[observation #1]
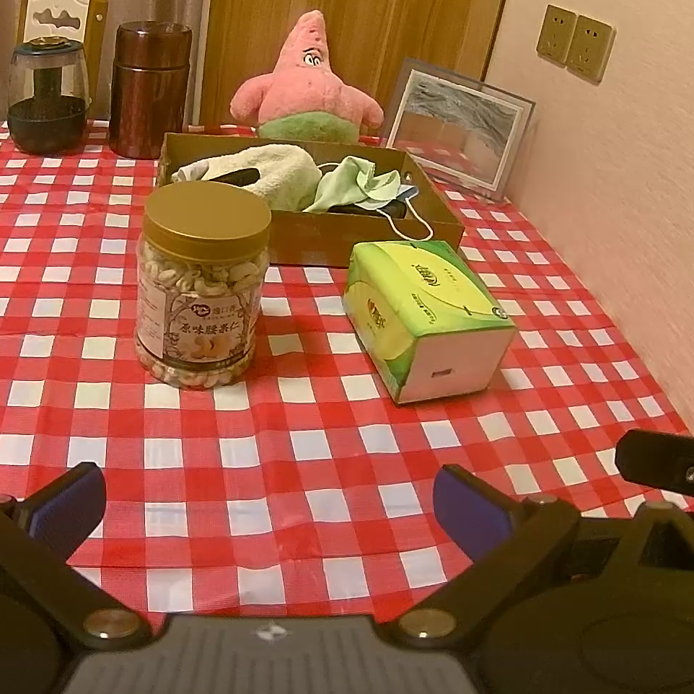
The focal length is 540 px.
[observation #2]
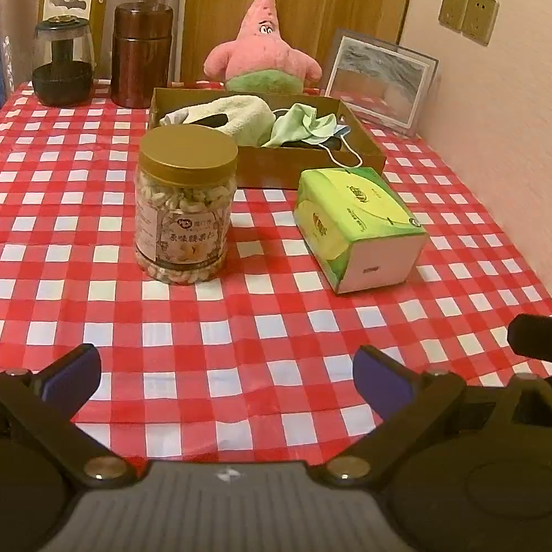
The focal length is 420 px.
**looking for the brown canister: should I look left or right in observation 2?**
left

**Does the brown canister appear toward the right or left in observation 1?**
left

